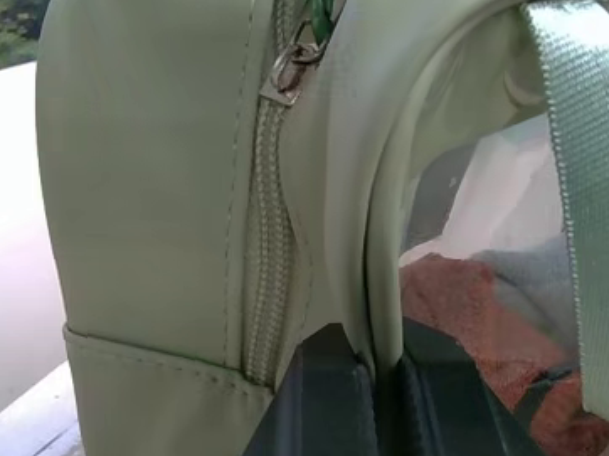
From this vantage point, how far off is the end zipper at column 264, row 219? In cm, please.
11.5 cm
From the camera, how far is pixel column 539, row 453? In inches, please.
2.6 in
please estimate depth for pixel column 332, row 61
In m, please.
0.099 m
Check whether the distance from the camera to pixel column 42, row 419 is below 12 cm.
no
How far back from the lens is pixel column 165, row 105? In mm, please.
122 mm
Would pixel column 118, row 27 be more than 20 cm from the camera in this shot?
no
